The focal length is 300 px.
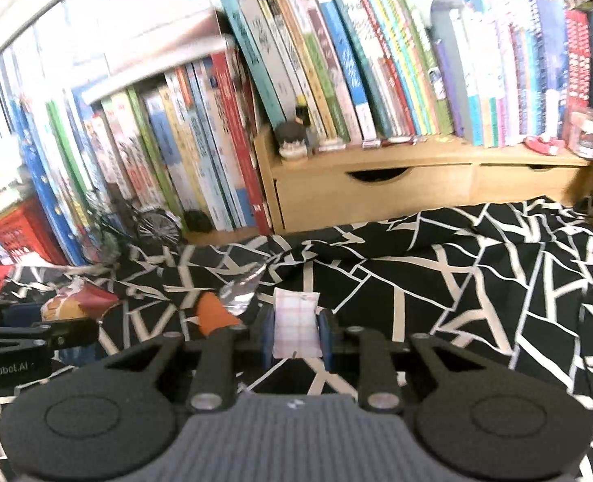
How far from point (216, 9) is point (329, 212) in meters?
0.28

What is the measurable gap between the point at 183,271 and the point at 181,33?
27.5cm

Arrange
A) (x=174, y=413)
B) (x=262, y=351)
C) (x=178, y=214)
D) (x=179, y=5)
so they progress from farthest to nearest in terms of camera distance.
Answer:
(x=178, y=214), (x=179, y=5), (x=262, y=351), (x=174, y=413)

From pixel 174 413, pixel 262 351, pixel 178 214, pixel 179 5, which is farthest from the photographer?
pixel 178 214

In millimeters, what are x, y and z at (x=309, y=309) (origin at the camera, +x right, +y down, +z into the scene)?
(6, 29, 129)

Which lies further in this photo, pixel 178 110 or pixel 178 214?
pixel 178 214

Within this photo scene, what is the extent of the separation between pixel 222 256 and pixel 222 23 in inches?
11.13

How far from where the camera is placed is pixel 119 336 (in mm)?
273

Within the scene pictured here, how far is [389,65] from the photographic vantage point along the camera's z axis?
0.31 metres

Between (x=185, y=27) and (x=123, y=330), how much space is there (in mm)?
350

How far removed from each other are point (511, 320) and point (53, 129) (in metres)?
0.58

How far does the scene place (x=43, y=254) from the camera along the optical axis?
14.30 inches

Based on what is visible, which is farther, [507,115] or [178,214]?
[178,214]

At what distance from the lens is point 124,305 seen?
1.011 feet

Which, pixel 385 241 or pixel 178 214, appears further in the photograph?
pixel 178 214

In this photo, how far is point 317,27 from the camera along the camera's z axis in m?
0.29

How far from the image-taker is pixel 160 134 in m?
0.35

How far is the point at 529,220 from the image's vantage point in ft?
0.96

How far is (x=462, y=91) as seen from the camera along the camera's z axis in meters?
0.29

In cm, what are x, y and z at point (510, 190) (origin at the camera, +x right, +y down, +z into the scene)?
(27.8, -6.6, 31.9)

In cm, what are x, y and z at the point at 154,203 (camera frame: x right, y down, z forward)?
(-19.5, -5.2, 38.3)

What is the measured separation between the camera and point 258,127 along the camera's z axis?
328 millimetres

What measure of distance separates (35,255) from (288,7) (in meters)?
0.52
